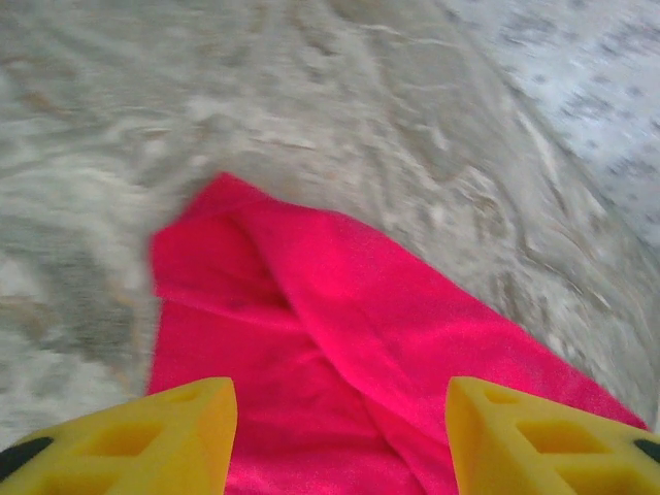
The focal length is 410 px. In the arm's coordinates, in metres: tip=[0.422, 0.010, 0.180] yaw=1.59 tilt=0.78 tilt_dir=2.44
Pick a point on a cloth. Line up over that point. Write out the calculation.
Cloth: at (340, 337)
Going straight down, the gripper lands at: (184, 337)
Error right in the image ~ 0.095 m
Error up in the image ~ -0.005 m
Image right, in the arm's axes = (cos(yaw), sin(yaw)) = (cos(1.59), sin(1.59)) = (-0.019, 1.000)
Image up, in the arm's axes = (-sin(yaw), cos(yaw)) = (-1.000, -0.019)
Move = error right * image right + error up * image up = 0.095 * (-0.019, 1.000) + (-0.005) * (-1.000, -0.019) = (0.003, 0.095) m
Goal = tip + move = (0.422, 0.010) + (0.003, 0.095) = (0.425, 0.105) m
Distance to move = sqrt(0.003**2 + 0.095**2) = 0.095 m
Lined up to begin with (within 0.02 m)? 0.095 >= 0.02, so no
